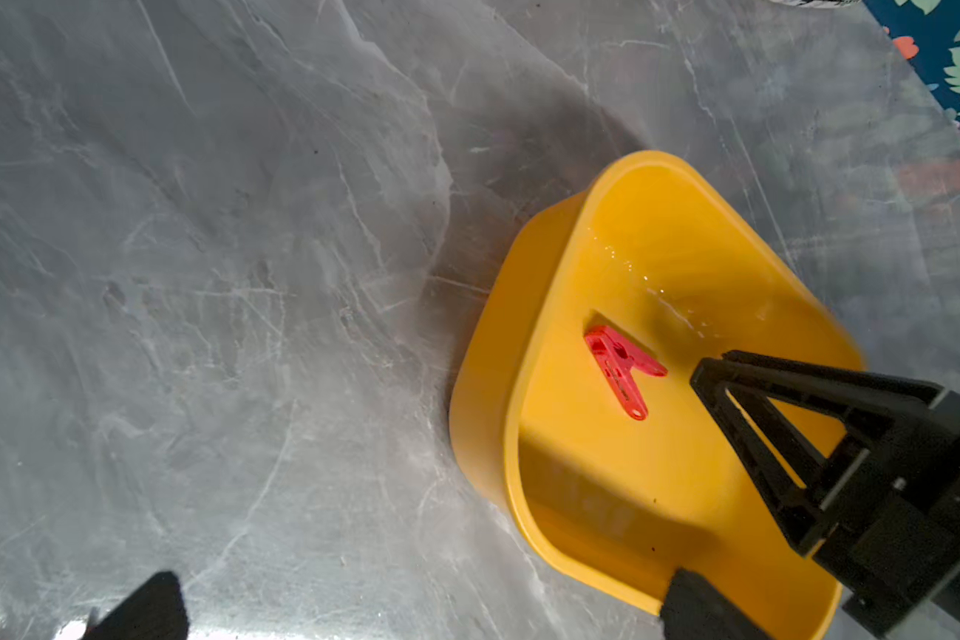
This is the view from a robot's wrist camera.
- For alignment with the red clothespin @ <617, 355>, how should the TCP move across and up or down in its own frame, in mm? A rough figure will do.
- 97 millimetres to the right and 49 millimetres down
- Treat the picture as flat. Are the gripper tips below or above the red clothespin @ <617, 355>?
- below
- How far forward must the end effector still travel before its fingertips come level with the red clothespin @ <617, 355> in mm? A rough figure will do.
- 165 millimetres
